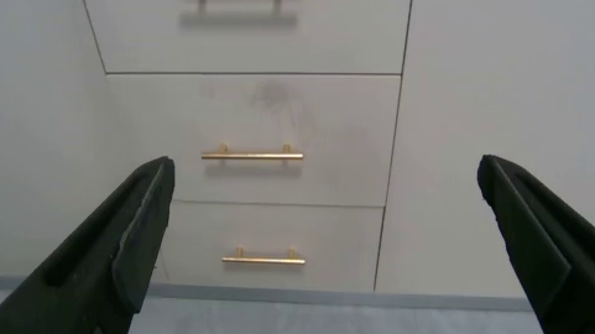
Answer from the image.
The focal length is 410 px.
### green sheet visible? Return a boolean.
false

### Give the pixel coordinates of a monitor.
I don't see any monitor in this image.

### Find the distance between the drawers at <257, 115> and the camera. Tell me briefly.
The distance from the camera to the drawers at <257, 115> is 58.9 centimetres.

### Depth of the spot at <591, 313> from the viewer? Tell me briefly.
In this image, the depth of the spot at <591, 313> is roughly 7.8 centimetres.

